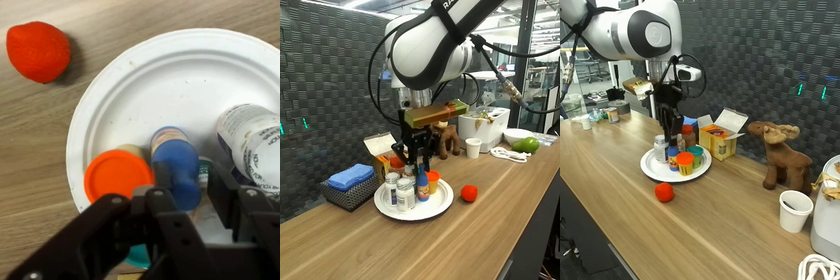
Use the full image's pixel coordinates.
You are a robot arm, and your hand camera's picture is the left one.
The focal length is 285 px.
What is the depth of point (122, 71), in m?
0.22
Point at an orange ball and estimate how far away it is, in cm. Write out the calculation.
Location: (38, 52)
Opposite edges: (9, 59), (70, 45)
Apparent size = sqrt((70 - 9)^2 + (59 - 45)^2) = 63 px
Real size: about 4.4 cm
Depth = focal length * real size / apparent size = 285 * 4.4 / 63 = 19.9 cm
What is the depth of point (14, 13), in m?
0.23
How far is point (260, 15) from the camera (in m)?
0.22
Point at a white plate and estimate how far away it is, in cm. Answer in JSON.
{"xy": [197, 42], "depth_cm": 21.0}
